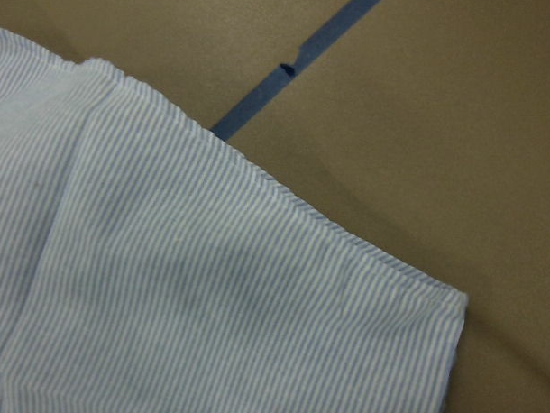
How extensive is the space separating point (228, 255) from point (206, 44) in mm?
101

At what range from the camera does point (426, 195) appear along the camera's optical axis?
0.553 feet

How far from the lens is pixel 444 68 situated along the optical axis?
0.176 m

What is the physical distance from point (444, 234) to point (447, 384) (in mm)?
57

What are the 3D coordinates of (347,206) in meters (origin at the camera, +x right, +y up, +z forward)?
(0.030, 0.000, 0.173)

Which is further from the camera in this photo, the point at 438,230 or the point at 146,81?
the point at 146,81

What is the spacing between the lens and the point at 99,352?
16.4cm

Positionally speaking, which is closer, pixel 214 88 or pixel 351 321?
pixel 351 321

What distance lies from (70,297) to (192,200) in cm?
6.1

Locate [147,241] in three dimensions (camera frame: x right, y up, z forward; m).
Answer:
(-0.050, -0.014, 0.163)

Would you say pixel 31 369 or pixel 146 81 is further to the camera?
pixel 146 81

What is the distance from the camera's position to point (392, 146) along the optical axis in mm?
174

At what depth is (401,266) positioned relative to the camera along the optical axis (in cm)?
15.9

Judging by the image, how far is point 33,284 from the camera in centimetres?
16.4

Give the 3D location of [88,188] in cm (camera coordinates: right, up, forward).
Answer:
(-7.2, 0.7, 16.2)

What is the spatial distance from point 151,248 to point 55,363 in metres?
0.059

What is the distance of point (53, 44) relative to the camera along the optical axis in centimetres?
21.1

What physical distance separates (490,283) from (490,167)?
46mm

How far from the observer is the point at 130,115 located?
6.45 inches

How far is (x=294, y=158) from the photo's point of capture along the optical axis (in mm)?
180

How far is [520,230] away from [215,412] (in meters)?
0.138
